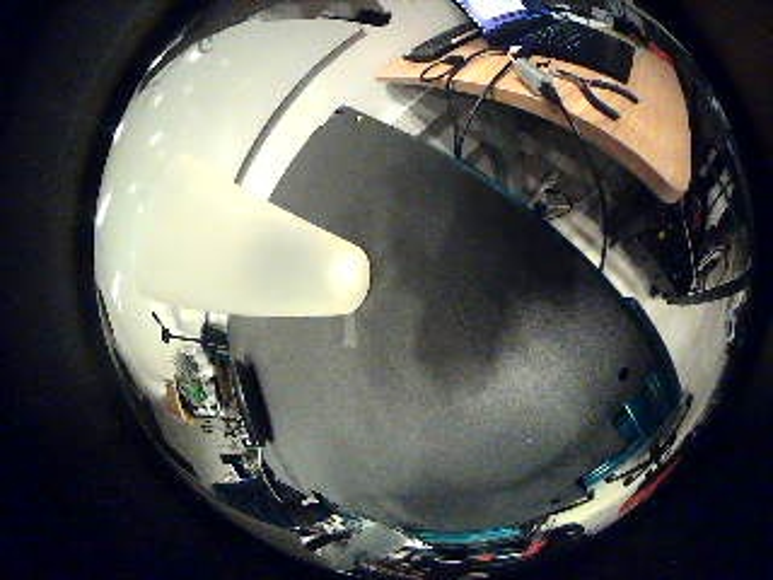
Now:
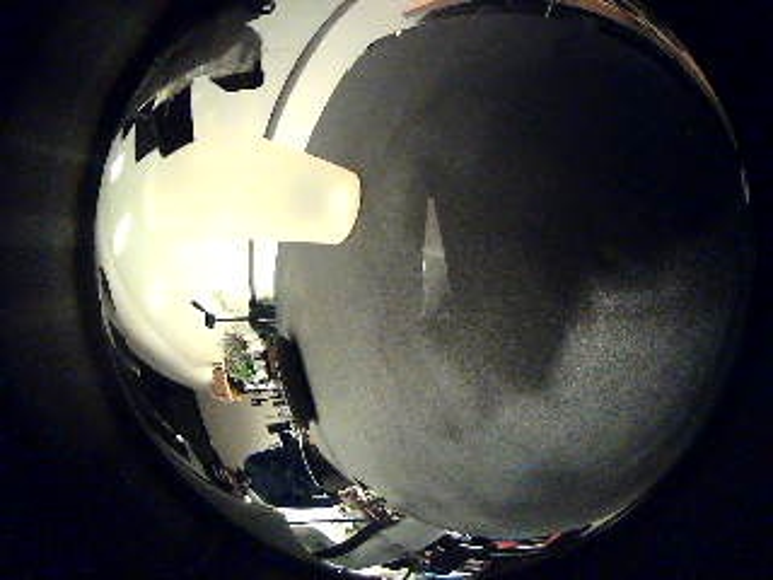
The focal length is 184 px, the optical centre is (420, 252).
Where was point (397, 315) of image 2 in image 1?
[331, 346]
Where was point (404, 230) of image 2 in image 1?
hidden
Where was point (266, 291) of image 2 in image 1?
[218, 317]
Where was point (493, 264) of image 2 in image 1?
[371, 325]
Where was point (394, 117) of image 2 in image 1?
[339, 219]
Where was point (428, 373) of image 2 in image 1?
[346, 377]
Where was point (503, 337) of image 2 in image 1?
[374, 357]
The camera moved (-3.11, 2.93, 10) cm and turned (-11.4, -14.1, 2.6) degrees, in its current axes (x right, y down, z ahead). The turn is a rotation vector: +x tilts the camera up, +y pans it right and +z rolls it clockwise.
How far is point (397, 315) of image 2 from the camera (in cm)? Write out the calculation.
Same point in image 1: (331, 346)
Lens distortion: too large to triangulate
Estimated depth ≈ 10.6 cm
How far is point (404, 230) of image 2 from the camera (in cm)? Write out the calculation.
Same point in image 1: hidden, so can't triangulate
Estimated depth ≈ 10.9 cm
